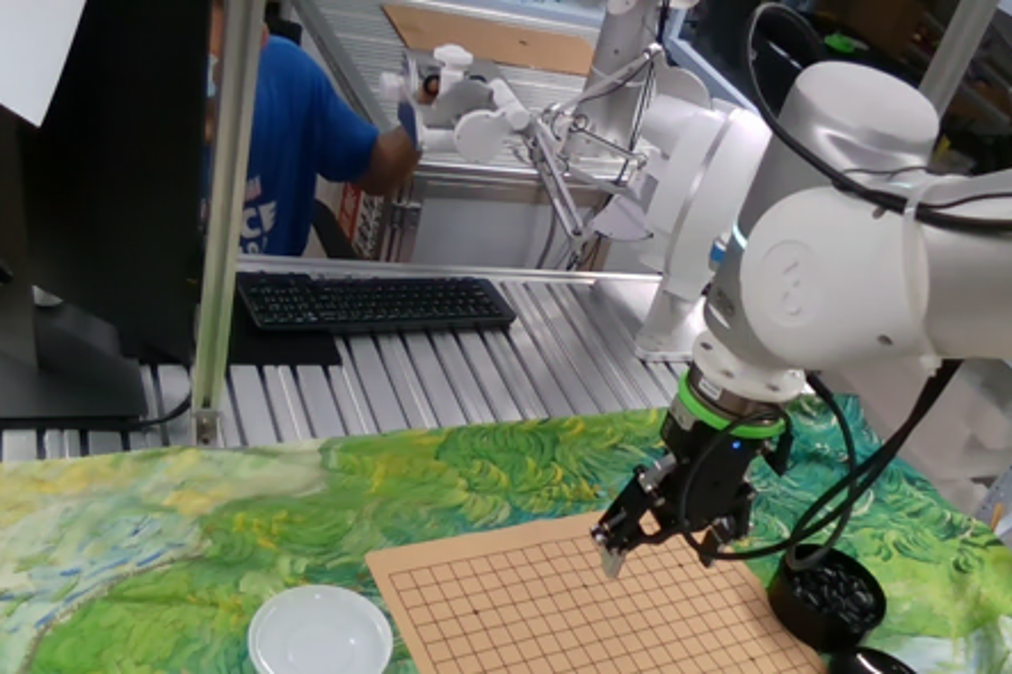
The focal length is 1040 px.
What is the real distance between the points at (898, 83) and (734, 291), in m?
0.177
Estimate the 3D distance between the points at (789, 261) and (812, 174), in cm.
13.1
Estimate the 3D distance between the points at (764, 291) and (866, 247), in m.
0.069
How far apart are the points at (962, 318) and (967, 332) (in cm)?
0.8
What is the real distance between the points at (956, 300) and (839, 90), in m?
0.211
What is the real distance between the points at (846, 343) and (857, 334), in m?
0.009
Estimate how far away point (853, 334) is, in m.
0.532
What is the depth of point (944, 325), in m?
0.497
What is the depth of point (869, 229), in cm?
51.5
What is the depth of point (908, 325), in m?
0.510
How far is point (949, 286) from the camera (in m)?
0.485
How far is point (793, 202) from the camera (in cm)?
55.1
